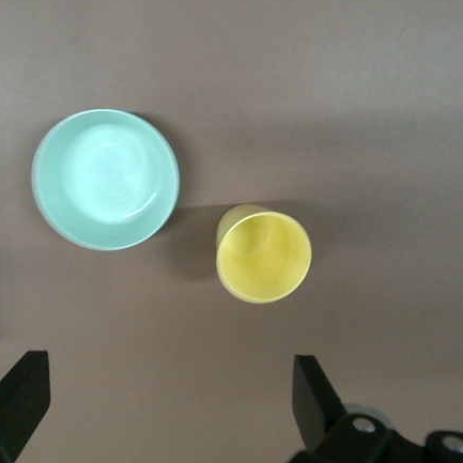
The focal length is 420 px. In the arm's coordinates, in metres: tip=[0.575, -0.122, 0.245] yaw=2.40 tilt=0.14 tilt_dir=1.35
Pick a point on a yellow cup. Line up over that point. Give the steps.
Yellow cup: at (262, 243)
Where the gripper would land: (169, 231)
Offset right in the picture ≈ 0.091 m
Offset up in the picture ≈ -0.015 m
Picture right, in the arm's axes = (cos(yaw), sin(yaw)) = (cos(2.40), sin(2.40)) = (-0.737, 0.675)
Picture up, in the arm's axes = (-sin(yaw), cos(yaw)) = (-0.675, -0.737)
Move = offset right × picture right + offset up × picture up = 0.091 × (-0.737, 0.675) + (-0.015) × (-0.675, -0.737) = (-0.057, 0.072) m
Target = tip + move = (0.575, -0.122) + (-0.057, 0.072) = (0.518, -0.050) m
Length of the move = √((-0.057)² + 0.072²) = 0.092 m
Lined up to begin with (within 0.02 m)? 0.092 ≥ 0.02, so no
